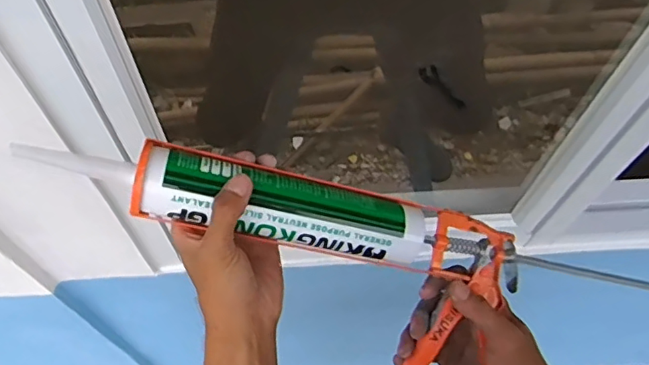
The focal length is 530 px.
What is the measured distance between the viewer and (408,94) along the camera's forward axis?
239.9cm

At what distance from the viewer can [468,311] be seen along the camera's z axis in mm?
420

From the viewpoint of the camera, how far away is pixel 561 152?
773mm

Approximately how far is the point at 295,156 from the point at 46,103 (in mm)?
1863

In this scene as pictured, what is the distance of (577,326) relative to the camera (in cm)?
195.5

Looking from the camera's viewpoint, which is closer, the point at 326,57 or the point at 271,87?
the point at 271,87

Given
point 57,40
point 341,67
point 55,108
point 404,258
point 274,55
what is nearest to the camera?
point 404,258

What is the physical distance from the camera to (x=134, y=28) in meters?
2.405

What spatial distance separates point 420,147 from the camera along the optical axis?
4.680ft

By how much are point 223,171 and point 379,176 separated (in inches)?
79.80

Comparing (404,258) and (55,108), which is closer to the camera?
(404,258)

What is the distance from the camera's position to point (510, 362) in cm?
41.5

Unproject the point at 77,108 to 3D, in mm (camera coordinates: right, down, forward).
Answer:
(-258, -77, 544)

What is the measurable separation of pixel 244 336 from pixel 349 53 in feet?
6.846

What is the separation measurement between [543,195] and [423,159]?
1.963ft

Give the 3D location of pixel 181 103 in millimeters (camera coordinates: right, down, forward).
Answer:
(-676, -372, 2504)

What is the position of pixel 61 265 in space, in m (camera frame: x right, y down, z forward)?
(-0.440, 0.138, 0.859)

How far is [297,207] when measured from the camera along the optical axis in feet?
1.287

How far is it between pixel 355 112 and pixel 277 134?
43.84 inches

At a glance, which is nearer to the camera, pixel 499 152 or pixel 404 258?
pixel 404 258

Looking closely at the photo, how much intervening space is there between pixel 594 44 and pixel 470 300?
7.691 ft

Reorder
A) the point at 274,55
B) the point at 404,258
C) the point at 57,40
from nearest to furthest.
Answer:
1. the point at 404,258
2. the point at 57,40
3. the point at 274,55

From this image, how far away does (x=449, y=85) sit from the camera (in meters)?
2.462
